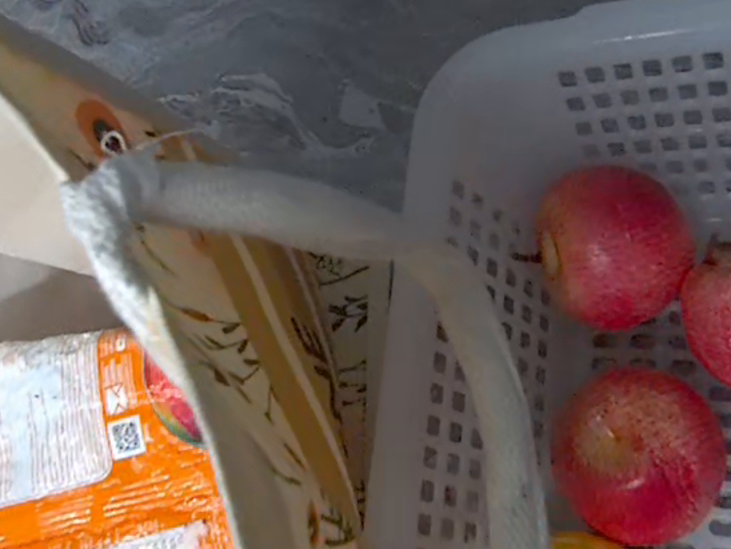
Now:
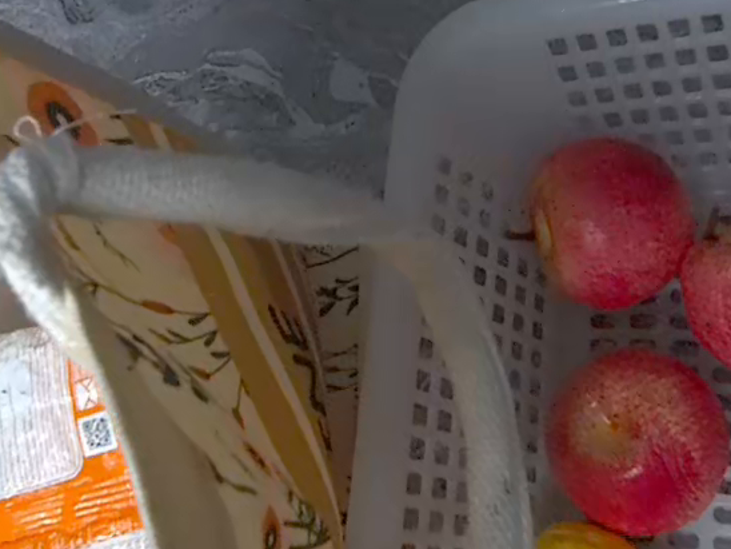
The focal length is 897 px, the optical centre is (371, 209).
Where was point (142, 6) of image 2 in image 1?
[156, 29]
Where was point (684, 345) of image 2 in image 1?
[682, 364]
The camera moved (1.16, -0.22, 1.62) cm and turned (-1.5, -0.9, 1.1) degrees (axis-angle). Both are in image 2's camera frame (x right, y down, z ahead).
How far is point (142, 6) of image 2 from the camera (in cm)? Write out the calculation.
Match in image 1: (156, 29)
Lens distortion: small, but non-square pixels can throw off triangulation
Estimated depth: about 57.0 cm
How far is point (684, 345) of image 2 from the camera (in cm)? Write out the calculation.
Match in image 1: (682, 364)
Lens distortion: small, but non-square pixels can throw off triangulation
Estimated depth: about 35.2 cm
